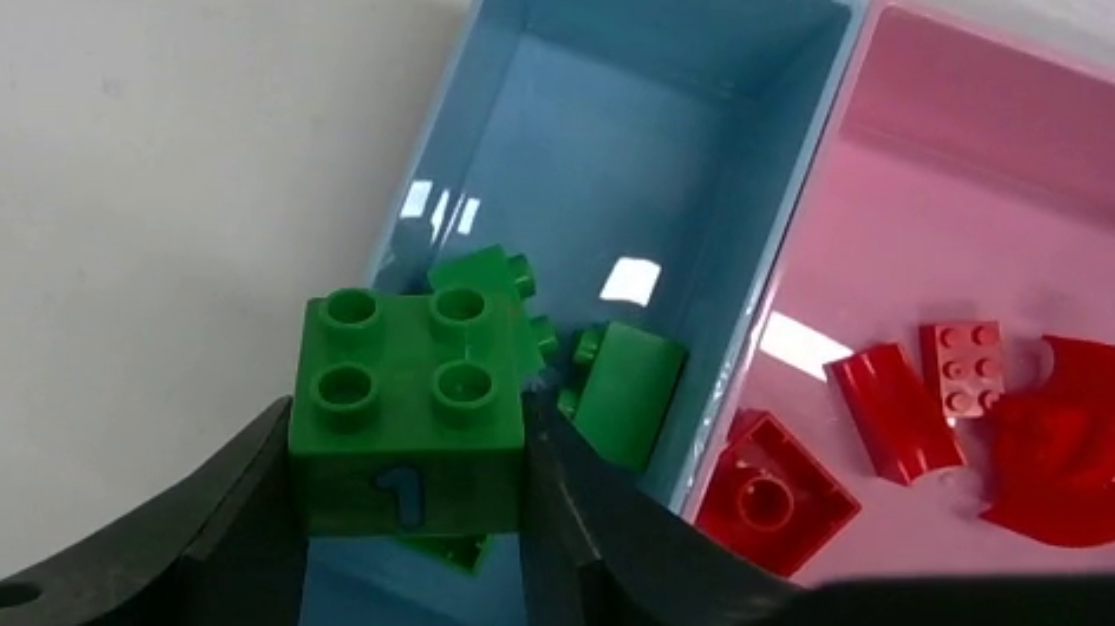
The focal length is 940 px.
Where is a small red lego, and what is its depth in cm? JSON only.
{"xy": [960, 353], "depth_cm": 23.0}
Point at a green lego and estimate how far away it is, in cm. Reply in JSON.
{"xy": [405, 440], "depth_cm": 12.6}
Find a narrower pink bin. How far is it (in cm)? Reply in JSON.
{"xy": [998, 180], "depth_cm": 24.0}
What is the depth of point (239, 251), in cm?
26.1
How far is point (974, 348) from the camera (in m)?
0.230
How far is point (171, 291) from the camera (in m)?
0.262
